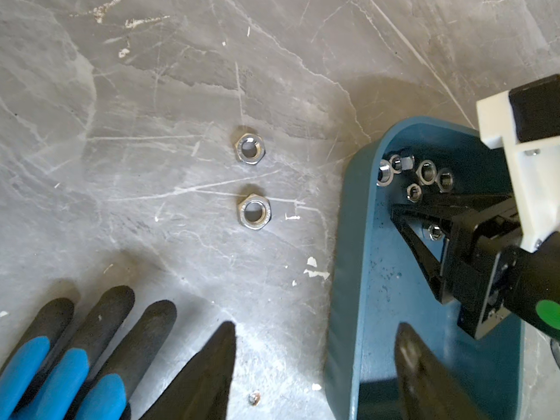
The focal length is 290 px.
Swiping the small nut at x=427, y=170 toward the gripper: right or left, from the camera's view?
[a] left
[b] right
a
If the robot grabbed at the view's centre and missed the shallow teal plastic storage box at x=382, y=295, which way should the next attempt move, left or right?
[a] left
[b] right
b
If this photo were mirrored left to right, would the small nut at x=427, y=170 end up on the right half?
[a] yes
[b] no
b
